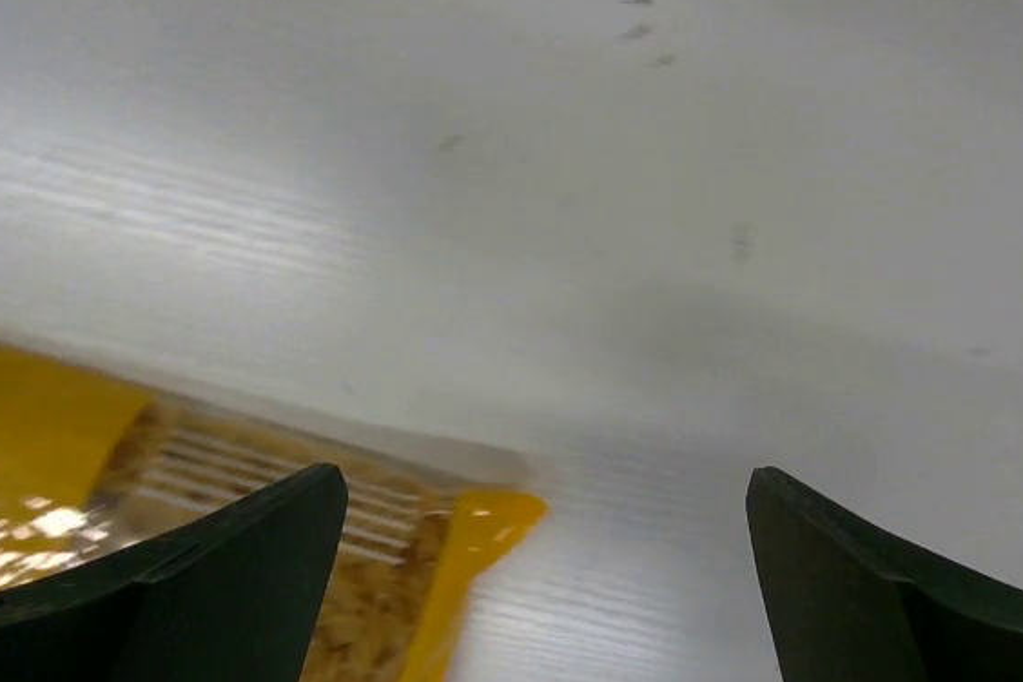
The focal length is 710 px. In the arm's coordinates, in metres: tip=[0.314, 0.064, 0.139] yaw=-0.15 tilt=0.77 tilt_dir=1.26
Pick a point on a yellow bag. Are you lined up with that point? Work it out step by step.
Yellow bag: at (93, 463)
Spot straight below the gripper: (505, 403)
Offset right in the picture ~ -0.128 m
Offset up in the picture ~ -0.011 m
Picture right, in the arm's axes = (cos(yaw), sin(yaw)) = (cos(-0.15), sin(-0.15)) = (0.989, -0.149)
Picture up, in the arm's axes = (-sin(yaw), cos(yaw)) = (0.149, 0.989)
Move = offset right * picture right + offset up * picture up = -0.128 * (0.989, -0.149) + (-0.011) * (0.149, 0.989) = (-0.128, 0.008) m
Target = tip + move = (0.314, 0.064) + (-0.128, 0.008) = (0.186, 0.072) m
Length of the move = sqrt((-0.128)**2 + 0.008**2) = 0.128 m
Lined up (within 0.02 m)? 0.128 >= 0.02, so no
